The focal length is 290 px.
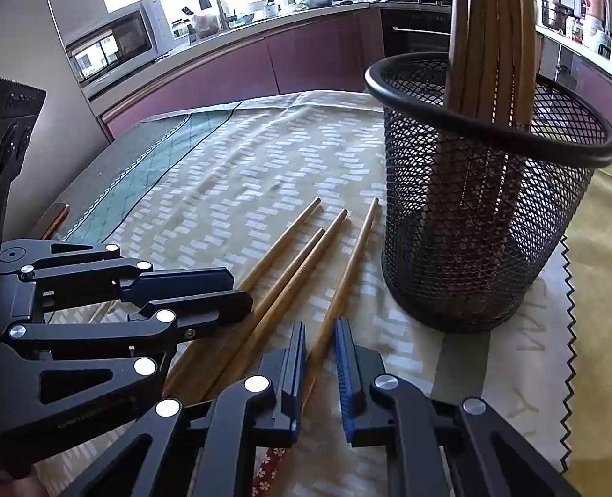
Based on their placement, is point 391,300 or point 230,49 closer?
point 391,300

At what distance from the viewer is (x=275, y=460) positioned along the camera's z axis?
92mm

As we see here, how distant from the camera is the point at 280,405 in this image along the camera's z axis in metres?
0.073

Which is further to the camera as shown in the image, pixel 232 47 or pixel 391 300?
pixel 232 47

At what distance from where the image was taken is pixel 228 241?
18.5 centimetres

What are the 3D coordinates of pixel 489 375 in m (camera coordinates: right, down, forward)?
(0.080, 0.055, 0.098)

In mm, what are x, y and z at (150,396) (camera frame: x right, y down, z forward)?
(-51, 47, 74)

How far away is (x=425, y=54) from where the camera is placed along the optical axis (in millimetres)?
97

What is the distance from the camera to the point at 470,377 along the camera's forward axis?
0.328 ft

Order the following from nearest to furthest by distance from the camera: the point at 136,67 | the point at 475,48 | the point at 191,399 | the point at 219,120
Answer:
the point at 475,48 < the point at 191,399 < the point at 219,120 < the point at 136,67

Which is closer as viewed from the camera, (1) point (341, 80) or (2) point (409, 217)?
(2) point (409, 217)

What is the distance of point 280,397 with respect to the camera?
0.076 meters

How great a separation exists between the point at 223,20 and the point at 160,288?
68.11 inches

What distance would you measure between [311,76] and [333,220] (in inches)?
57.11

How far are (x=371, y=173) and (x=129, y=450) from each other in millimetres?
206

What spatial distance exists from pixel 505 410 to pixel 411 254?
0.081m

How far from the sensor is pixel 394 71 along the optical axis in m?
0.092

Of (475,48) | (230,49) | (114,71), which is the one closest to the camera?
(475,48)

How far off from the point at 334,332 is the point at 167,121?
1.406 ft

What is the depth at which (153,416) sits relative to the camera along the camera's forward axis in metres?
0.060

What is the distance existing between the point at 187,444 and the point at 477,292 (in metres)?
0.110

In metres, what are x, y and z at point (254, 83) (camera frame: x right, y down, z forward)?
(-0.207, -0.646, 0.978)

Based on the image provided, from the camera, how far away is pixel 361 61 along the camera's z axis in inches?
73.45
